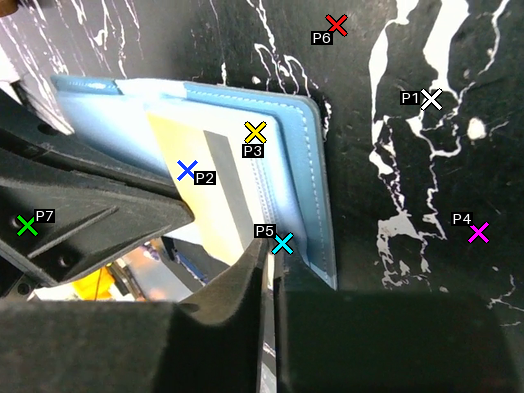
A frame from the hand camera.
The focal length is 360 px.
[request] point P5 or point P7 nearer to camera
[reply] Looking at point P5 and point P7, the camera sits closer to point P5.
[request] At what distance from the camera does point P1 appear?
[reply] The distance between the lens and point P1 is 76 millimeters.
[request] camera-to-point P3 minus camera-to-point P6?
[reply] Seen from the camera, point P3 lies further off than point P6 by about 31 millimeters.
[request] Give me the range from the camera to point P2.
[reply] The range from the camera to point P2 is 158 millimeters.
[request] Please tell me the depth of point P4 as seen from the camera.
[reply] In camera coordinates, point P4 has a depth of 83 millimeters.
